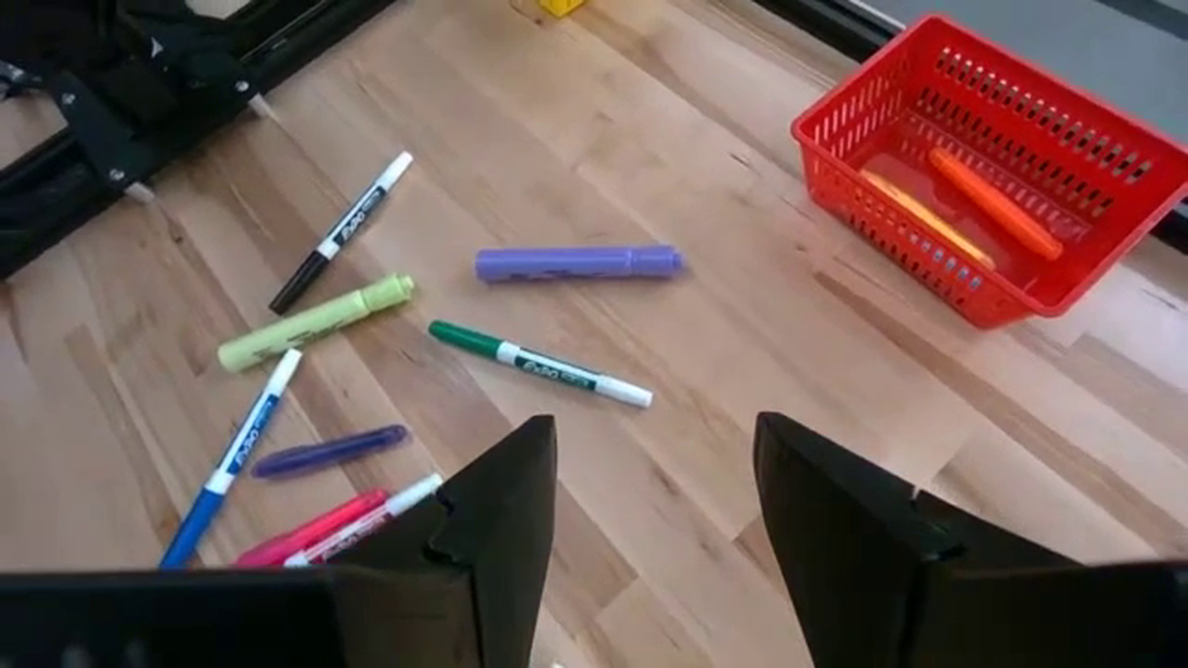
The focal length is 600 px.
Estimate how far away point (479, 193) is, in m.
0.398
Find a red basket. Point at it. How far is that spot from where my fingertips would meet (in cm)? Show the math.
Where the fingertips would meet: at (661, 436), depth ≈ 10.9 cm
Red basket: at (994, 169), depth ≈ 34.4 cm
Forward = object depth - fingertip depth = 34.4 - 10.9 = 23.5 cm
Right of the fingertips ≈ 21.5 cm
Down from the fingertips ≈ -11.3 cm
Total distance = sqrt(forward^2 + right^2 + down^2) = sqrt(23.5^2 + 21.5^2 + (-11.3)^2) = 33.8 cm
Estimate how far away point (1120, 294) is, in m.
0.310
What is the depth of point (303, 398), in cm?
35.9
